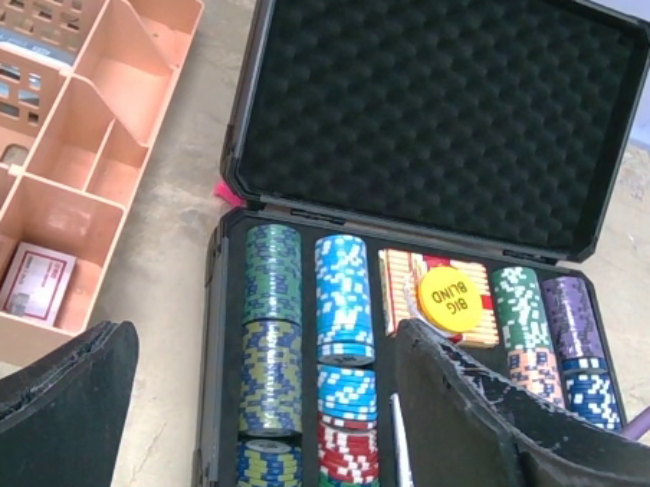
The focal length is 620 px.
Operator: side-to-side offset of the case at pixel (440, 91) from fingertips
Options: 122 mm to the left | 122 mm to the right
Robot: 122 mm to the right
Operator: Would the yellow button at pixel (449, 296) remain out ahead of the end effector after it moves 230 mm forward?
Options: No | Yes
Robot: No
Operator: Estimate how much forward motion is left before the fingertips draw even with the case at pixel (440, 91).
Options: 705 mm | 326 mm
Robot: 326 mm
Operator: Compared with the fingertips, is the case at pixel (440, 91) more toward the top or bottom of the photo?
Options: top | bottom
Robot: top
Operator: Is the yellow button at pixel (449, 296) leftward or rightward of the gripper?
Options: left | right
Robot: right
